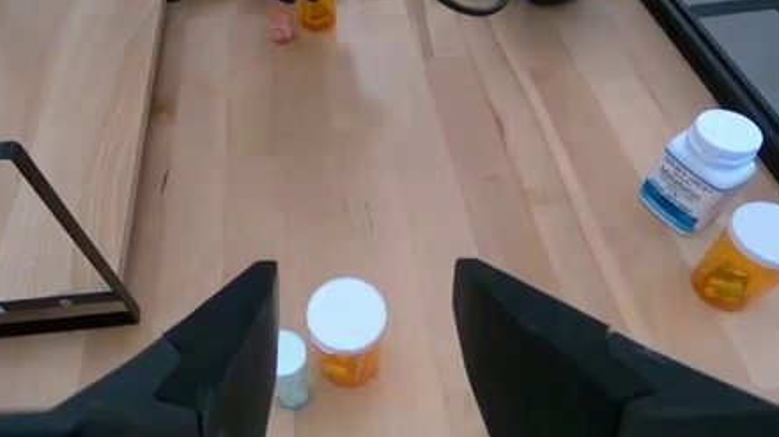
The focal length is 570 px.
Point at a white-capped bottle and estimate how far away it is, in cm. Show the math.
Position in the image: (705, 167)
Edges: (659, 215), (748, 119)
Size in pixels = √((748 - 659)² + (215 - 119)²) = 131 px
Real size ≈ 8.7 cm
Distance = focal length · real size / size in pixels = 570 · 8.7 / 131 = 37.9 cm
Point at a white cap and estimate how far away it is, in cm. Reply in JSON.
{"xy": [772, 232], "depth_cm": 33.8}
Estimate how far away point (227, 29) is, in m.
0.612
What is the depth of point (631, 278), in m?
0.397
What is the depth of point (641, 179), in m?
0.450
